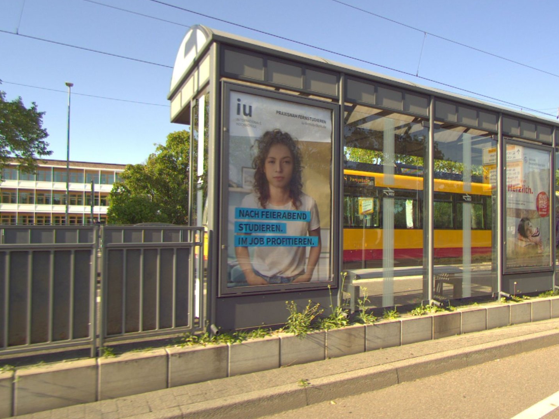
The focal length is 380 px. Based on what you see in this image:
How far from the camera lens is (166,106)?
4.77 metres

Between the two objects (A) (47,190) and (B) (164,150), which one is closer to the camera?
(B) (164,150)

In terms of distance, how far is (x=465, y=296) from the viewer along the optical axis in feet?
17.2

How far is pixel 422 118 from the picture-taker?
4.79 m

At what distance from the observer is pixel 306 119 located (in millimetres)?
3872

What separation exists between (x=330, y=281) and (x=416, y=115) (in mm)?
2290

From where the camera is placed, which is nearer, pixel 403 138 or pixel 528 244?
pixel 528 244

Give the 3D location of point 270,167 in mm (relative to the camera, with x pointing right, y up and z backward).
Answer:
(-89, 378, -3654)

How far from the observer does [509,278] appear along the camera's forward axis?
5392mm

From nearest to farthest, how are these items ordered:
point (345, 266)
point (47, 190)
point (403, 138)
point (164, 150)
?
point (345, 266)
point (403, 138)
point (164, 150)
point (47, 190)

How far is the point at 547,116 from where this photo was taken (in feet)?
21.2

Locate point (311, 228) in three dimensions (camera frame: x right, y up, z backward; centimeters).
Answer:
(32, -18, -387)

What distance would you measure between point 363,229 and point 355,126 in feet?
20.2

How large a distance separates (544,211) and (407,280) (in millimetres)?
2323

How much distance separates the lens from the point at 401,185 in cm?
1286

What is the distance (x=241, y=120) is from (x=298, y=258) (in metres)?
1.38

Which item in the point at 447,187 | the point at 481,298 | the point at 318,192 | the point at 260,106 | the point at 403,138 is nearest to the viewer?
the point at 260,106

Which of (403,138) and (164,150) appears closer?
(403,138)

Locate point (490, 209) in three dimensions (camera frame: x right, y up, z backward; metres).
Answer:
(2.96, 0.00, -5.31)

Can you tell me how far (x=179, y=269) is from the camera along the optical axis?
3.24 metres

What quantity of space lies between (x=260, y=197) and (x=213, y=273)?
807 millimetres

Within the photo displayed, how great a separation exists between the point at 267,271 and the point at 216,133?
131 centimetres

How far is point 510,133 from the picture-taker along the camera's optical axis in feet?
18.1
